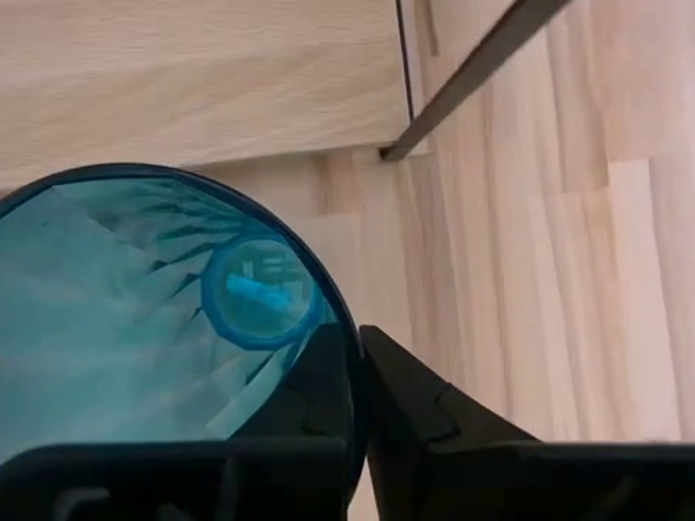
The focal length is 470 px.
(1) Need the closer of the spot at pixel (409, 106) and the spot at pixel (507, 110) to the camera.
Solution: the spot at pixel (409, 106)
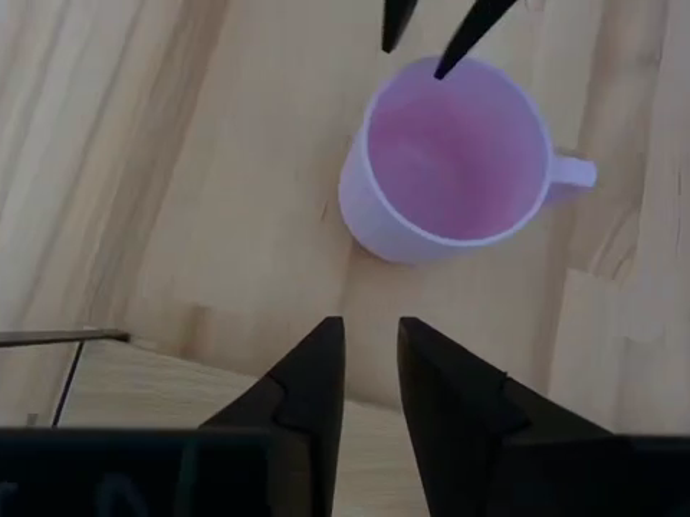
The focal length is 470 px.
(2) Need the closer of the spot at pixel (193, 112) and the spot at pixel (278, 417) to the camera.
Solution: the spot at pixel (278, 417)
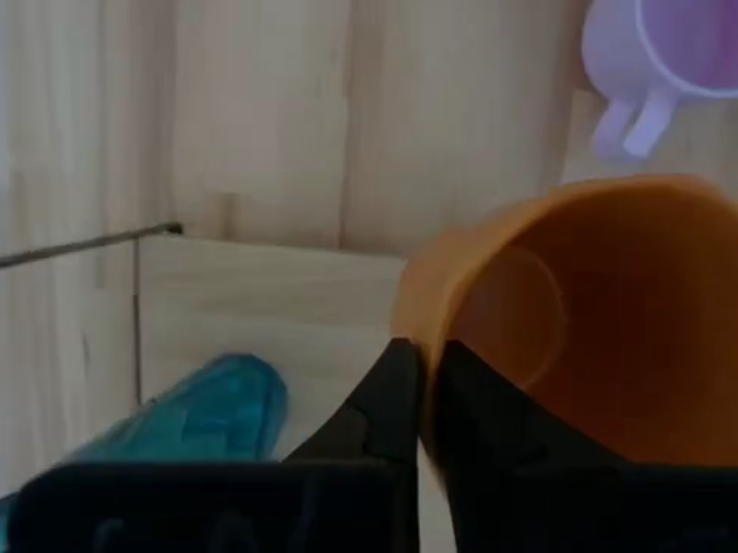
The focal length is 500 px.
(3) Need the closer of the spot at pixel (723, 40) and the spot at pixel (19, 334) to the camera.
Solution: the spot at pixel (723, 40)
